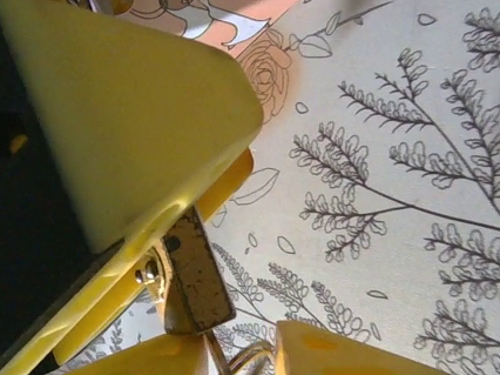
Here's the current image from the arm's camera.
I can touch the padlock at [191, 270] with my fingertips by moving 0in left, 1in up and 0in back.
